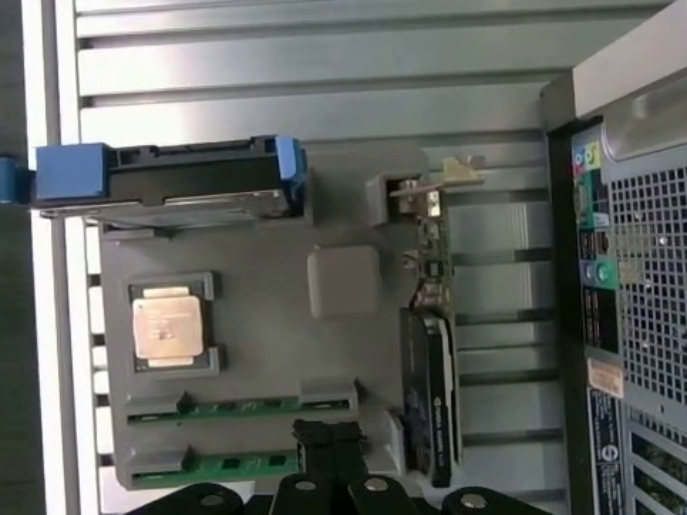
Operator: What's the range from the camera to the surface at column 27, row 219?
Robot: about 46.0 inches
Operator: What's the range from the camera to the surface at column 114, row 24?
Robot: about 14.2 inches
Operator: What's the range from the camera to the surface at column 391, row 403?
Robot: about 14.4 inches
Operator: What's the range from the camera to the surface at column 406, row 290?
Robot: about 14.4 inches
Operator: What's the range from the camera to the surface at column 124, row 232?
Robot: about 12.6 inches
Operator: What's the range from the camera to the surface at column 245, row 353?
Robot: about 14.2 inches
